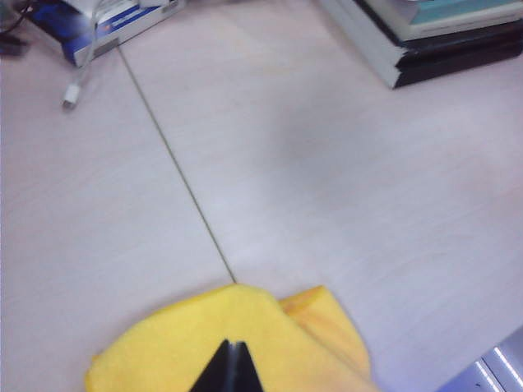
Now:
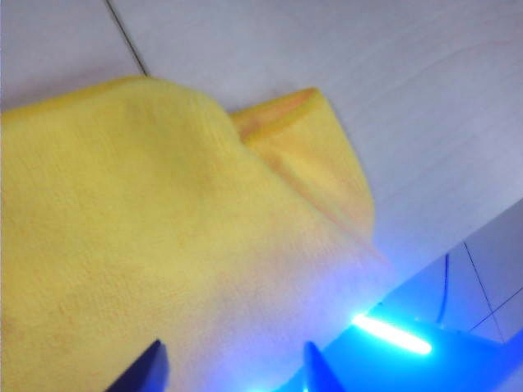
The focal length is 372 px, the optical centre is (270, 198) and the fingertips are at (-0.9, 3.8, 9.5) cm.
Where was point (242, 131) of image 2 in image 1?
[285, 310]
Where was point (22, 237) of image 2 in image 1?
[171, 365]
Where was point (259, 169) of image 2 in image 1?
[296, 331]
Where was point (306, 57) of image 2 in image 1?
[319, 267]
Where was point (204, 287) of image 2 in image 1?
out of view
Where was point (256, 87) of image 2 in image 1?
[291, 286]
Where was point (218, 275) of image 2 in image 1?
out of view
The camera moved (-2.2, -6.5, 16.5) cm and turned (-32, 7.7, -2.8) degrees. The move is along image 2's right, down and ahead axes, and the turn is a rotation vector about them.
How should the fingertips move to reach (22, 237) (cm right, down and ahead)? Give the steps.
In image 1: (171, 365)
Lens distortion: small
Corrected for the turn = (171, 365) rotated by (32, -7.7, 2.8) degrees = (121, 143)
Disparity in x = 121 - 22 = 99 px
Pixels from centre = 121 - 270 = -149 px
Depth = (focal length * move right - pixels from centre * move ahead) / disparity = (372 * (-2.2) - (-149) * 16.5) / 99 = (-818.4 - (-2458.5)) / 99 = 1640.1 / 99 = 16.6 cm
Right of the camera = (x - centre x) * depth / focal length = (22 - 270) * 16.6 / 372 = -11.1 cm
Down from the camera = (y - centre y) * depth / focal length = (237 - 198) * 16.6 / 372 = 1.7 cm
From the fingertips = (right, down, depth) - fingertips = (-11.1, 1.7, 16.6) - (-0.9, 3.8, 9.5) = (-10.2, -2.1, 7.1) cm
Between the fingers? no
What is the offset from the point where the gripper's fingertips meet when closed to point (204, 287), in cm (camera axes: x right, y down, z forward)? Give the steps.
In image 1: out of view, so can't triangulate
Estimated depth ~ 18.8 cm
Right of the camera = (x - centre x) * depth / focal length = (204 - 270) * 18.8 / 372 = -3.3 cm
Down from the camera = (y - centre y) * depth / focal length = (287 - 198) * 18.8 / 372 = 4.5 cm
From the fingertips = (right, down, depth) - fingertips = (-3.3, 4.5, 18.8) - (-0.9, 3.8, 9.5) = (-2.4, 0.7, 9.3) cm
Between the fingers? no
